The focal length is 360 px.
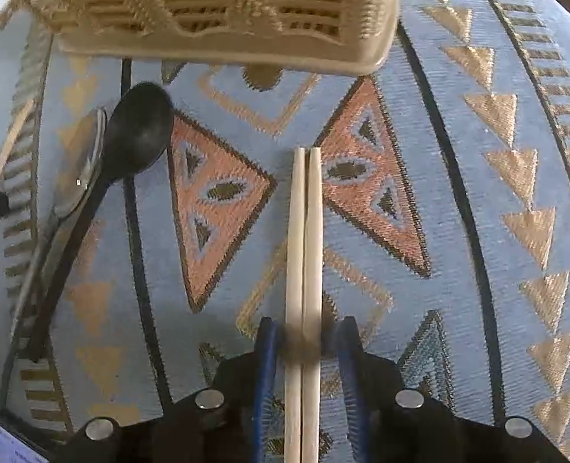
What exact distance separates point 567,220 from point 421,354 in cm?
8.1

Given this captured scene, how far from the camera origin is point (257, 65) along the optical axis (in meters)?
0.135

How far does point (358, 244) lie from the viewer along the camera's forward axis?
0.120 m

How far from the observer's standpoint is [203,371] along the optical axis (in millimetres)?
119

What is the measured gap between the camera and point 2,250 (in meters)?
0.136

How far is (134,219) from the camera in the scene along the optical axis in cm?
13.0

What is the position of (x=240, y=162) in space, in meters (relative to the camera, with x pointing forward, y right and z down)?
(0.129, -0.016, -0.025)

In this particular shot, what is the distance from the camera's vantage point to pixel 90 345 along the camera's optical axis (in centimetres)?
12.4

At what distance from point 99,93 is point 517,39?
0.194 meters

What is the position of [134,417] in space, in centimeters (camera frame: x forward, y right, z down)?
(11.8, -6.0, 7.1)

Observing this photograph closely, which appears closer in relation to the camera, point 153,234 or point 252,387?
point 252,387

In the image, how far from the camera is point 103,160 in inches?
5.14

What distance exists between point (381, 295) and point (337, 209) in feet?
0.108

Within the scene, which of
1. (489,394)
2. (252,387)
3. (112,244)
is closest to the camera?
(252,387)

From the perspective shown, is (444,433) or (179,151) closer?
(444,433)

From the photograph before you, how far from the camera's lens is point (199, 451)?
0.060 meters

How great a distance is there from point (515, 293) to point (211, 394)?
0.108 m

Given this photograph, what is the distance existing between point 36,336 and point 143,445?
0.333 ft

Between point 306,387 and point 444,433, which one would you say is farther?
point 306,387

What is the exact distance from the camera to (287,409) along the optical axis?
0.365 feet

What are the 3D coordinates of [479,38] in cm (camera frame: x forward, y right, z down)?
(12.6, 8.4, -8.7)

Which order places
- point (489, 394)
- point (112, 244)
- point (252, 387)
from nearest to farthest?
point (252, 387), point (489, 394), point (112, 244)

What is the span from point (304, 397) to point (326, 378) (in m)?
0.010
